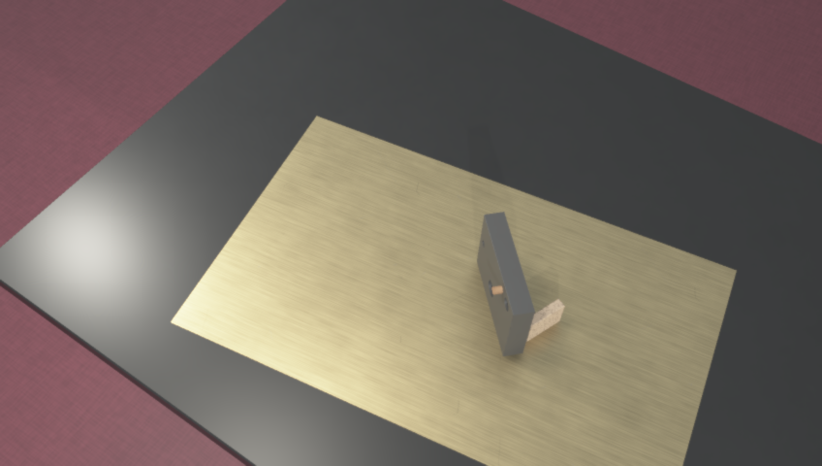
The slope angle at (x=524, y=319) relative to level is 90 deg.
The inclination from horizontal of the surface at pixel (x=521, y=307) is 0 deg.
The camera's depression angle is 56 deg.
